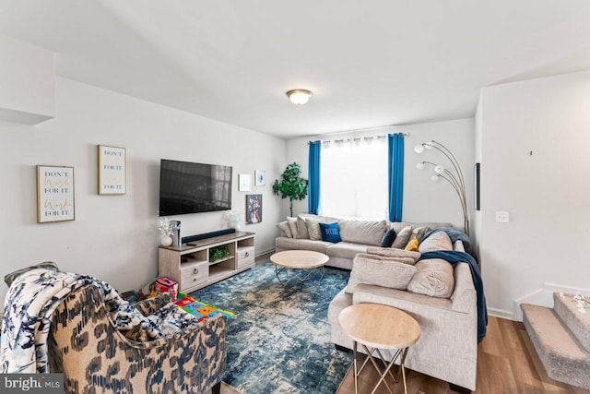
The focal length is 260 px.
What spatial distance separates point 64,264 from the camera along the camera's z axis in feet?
9.22

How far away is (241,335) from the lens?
2.58 m

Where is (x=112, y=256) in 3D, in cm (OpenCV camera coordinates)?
(-226, 74, 321)

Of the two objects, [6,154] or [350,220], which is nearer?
[6,154]

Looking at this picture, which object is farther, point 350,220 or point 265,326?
point 350,220

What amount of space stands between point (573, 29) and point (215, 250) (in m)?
4.55

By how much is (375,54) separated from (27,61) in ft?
9.47

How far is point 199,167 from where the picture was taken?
13.6 feet

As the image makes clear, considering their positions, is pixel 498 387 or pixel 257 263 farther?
pixel 257 263

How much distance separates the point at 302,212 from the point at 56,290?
203 inches

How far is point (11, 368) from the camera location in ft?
3.54

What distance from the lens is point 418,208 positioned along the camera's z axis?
4.85m

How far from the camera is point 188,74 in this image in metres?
2.70

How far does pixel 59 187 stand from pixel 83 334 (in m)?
2.27

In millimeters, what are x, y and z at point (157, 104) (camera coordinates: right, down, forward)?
(-1942, -1299, 3660)

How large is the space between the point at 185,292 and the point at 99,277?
1.01 metres

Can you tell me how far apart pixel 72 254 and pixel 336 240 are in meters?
3.94

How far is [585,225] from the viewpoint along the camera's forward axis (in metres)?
2.61

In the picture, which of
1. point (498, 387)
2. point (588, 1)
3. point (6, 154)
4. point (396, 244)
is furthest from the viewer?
point (396, 244)

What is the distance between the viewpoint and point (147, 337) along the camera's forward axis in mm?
1521

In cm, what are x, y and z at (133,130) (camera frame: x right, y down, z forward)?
(-212, -87, 340)

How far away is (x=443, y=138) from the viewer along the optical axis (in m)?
4.59

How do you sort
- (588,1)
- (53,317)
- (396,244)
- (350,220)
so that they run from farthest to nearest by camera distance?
(350,220) → (396,244) → (588,1) → (53,317)
